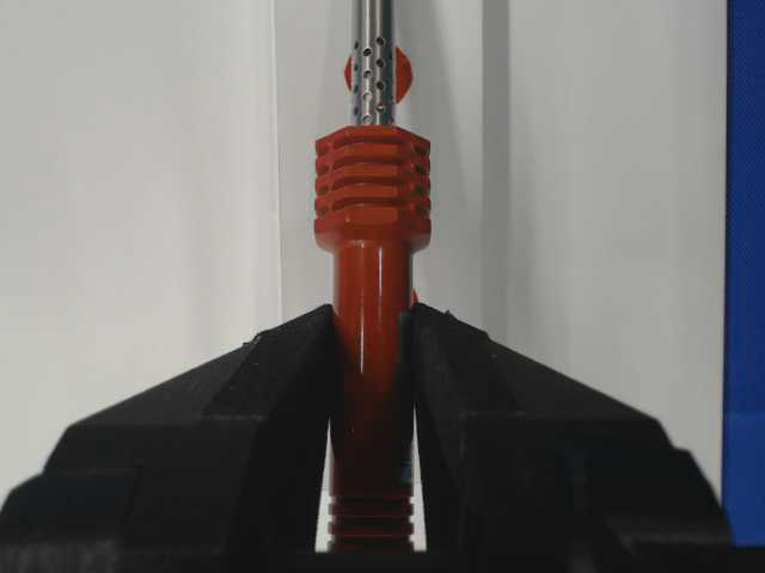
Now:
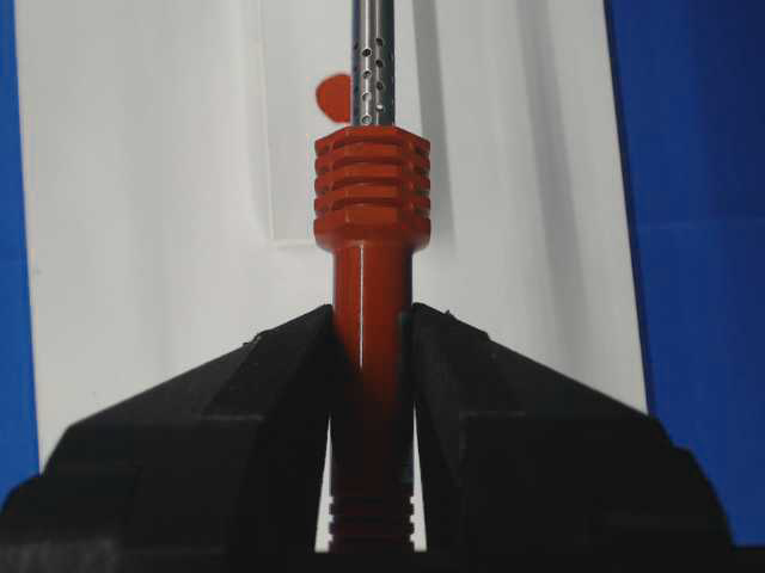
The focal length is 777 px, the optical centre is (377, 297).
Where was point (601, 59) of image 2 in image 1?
[710, 206]
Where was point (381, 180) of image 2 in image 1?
moved
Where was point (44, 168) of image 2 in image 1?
out of view
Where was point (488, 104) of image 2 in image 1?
[561, 269]
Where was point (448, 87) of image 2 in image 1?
[512, 248]
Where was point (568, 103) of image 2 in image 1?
[662, 265]
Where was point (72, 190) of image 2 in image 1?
[24, 392]
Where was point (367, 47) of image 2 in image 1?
moved
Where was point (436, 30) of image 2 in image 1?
[502, 171]
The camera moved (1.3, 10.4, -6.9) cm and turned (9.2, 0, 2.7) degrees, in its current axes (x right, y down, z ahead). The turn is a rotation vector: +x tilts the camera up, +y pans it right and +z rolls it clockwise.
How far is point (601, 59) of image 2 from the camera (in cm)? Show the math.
Same point in image 1: (710, 206)
Lens distortion: small
Corrected for the turn = (710, 206) rotated by (-9.2, 0, -2.7) degrees = (706, 316)
Shift in y = 316 - 59 = 257 px
Pixels from centre = 316 - 297 = 19 px
Depth = (focal length * move down - pixels from centre * move ahead) / shift = (777 * 10.4 - 19 * (-6.9)) / 257 = (8080.8 - (-131.1)) / 257 = 8211.9 / 257 = 32.0 cm
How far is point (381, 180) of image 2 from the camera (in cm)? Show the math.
Same point in image 1: it moved, so can't triangulate
Estimated depth: about 15.3 cm
